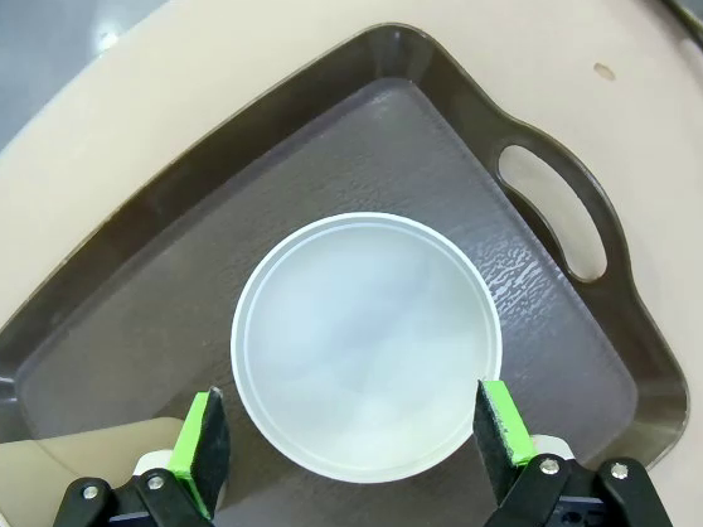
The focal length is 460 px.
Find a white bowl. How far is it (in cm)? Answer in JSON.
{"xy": [365, 335], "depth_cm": 22.1}
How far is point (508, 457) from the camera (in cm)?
10.3
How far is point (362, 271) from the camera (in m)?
0.213
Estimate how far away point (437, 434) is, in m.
0.185
